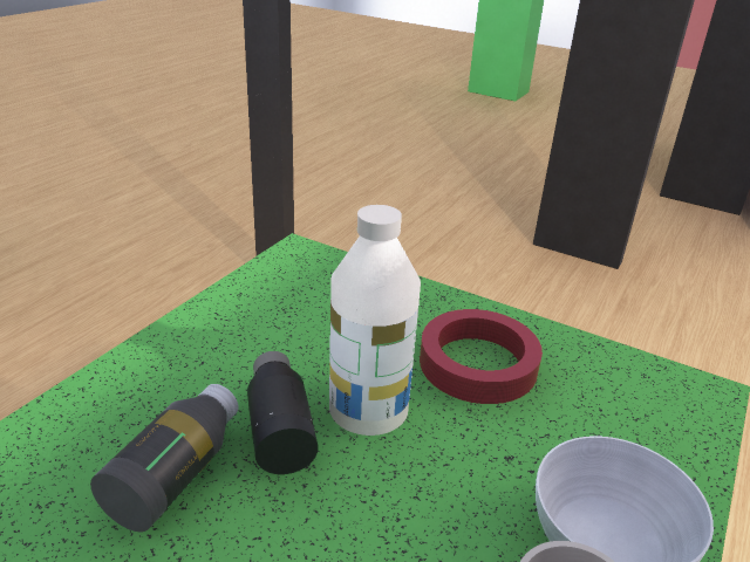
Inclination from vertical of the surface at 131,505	0 deg
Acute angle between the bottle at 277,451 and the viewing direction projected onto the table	15 deg
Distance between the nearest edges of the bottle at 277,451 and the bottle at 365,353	1.9 centimeters
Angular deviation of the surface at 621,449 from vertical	7 deg
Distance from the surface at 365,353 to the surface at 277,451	9.2 centimeters
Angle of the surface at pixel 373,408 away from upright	0 deg
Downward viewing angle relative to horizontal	32 deg
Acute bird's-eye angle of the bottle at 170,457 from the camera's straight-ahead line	23 deg
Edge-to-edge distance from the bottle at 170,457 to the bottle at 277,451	0.8 centimeters
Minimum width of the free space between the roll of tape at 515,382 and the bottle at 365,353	3.0 centimeters
